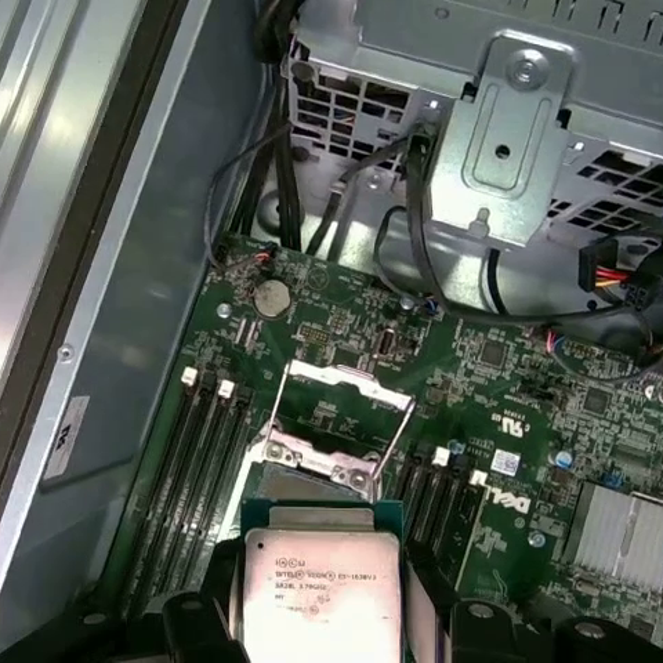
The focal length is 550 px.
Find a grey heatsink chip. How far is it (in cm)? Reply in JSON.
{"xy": [625, 535], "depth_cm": 27.2}
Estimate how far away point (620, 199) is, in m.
0.26
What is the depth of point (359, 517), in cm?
15.4
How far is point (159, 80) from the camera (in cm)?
16.2
